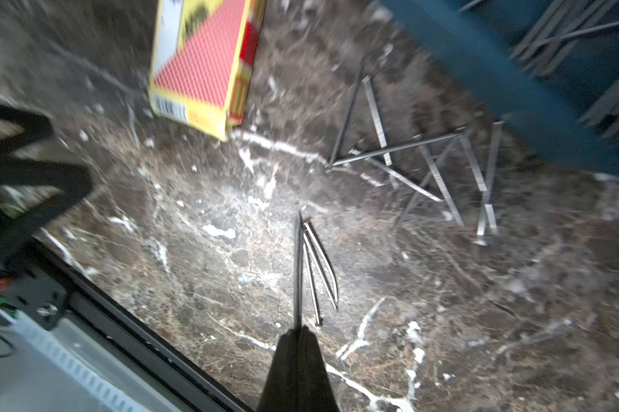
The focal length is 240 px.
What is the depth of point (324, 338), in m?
0.213
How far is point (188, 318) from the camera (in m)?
0.239
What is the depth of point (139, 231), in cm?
22.9
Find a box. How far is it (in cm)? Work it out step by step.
Pixel: (208, 21)
Opposite edges: (153, 53), (252, 64)
Apparent span = √((252 − 153)² + (64 − 53)²) = 100 px
True span ≈ 7.1 cm
Depth = focal length × true span ÷ apparent span = 240 × 7.1 ÷ 100 = 17.0 cm
